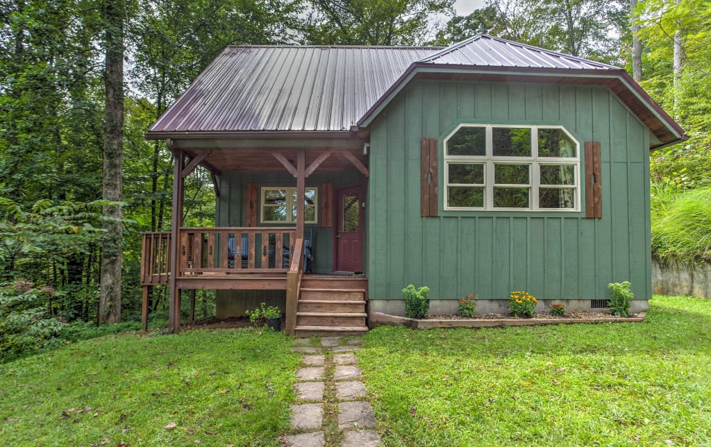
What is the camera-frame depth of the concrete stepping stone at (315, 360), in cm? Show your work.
Edge pixels: (302, 360), (325, 360)
Actual size across the view ≈ 25.4 cm
Size in pixels = 325 − 302 = 23 px
Focal length ≈ 340 px
Distance from the camera = focal length × actual size ÷ size in pixels = 340 × 25.4 ÷ 23 = 375.5 cm
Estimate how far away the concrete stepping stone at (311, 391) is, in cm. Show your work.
Edge pixels: (296, 390), (323, 390)
Actual size across the view ≈ 24.1 cm
Size in pixels = 323 − 296 = 27 px
Distance from the camera = focal length × actual size ÷ size in pixels = 340 × 24.1 ÷ 27 = 303.5 cm
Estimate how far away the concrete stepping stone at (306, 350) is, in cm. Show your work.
Edge pixels: (291, 350), (321, 350)
Actual size across the view ≈ 37.0 cm
Size in pixels = 321 − 291 = 30 px
Distance from the camera = focal length × actual size ÷ size in pixels = 340 × 37.0 ÷ 30 = 419.3 cm
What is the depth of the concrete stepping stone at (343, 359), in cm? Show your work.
Edge pixels: (332, 360), (356, 358)
Actual size across the view ≈ 26.6 cm
Size in pixels = √((356 − 332)² + (360 − 358)²) = 24 px
Distance from the camera = focal length × actual size ÷ size in pixels = 340 × 26.6 ÷ 24 = 376.8 cm
